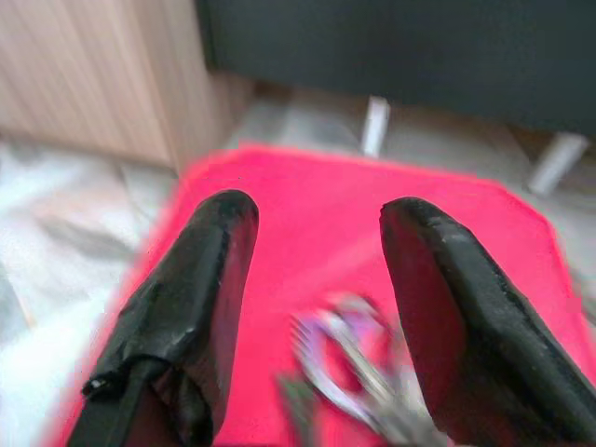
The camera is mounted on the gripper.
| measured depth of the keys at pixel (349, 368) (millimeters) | 178 |
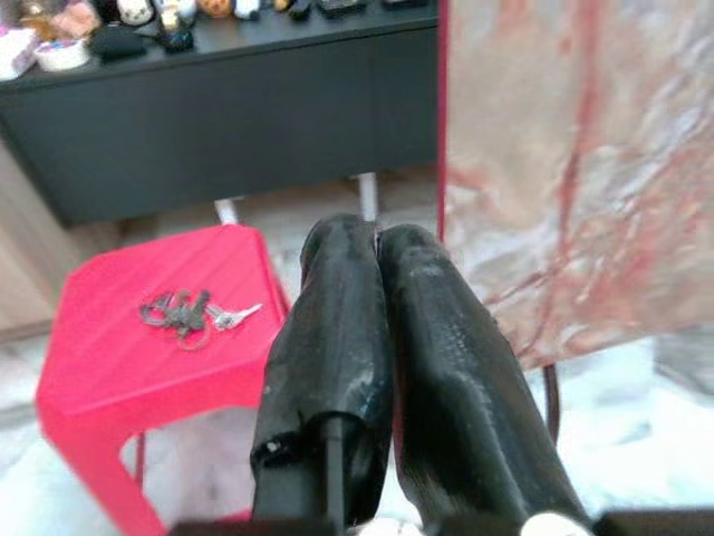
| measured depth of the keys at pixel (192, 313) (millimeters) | 536 |
